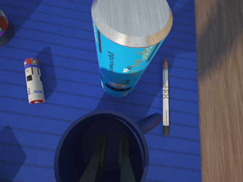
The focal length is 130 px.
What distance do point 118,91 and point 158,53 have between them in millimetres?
120

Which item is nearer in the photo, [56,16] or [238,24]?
[56,16]

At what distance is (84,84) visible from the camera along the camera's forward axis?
198 mm

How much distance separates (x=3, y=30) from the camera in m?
0.190

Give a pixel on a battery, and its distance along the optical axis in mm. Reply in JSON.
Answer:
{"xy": [34, 81], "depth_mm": 173}

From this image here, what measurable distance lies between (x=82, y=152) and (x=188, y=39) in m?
0.270

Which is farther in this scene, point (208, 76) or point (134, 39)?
point (208, 76)

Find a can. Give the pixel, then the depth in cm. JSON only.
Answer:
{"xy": [128, 39], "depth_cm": 7.1}

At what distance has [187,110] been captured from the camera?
0.203m

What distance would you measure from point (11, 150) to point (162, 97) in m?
0.224

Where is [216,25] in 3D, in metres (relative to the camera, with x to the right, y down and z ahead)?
(0.417, -0.287, 0.548)

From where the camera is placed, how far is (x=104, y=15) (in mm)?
72

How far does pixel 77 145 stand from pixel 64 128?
0.130ft

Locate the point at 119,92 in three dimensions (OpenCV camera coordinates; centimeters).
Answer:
(-0.2, 0.2, 16.7)

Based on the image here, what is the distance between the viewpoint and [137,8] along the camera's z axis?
0.076 metres

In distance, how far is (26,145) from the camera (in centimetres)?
16.6

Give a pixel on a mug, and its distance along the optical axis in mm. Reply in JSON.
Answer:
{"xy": [84, 145], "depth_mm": 169}

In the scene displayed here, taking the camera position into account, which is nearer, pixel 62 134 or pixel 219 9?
pixel 62 134

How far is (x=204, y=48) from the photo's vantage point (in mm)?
600

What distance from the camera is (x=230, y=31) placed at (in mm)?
474

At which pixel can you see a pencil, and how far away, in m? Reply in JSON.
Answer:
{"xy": [165, 98], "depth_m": 0.196}
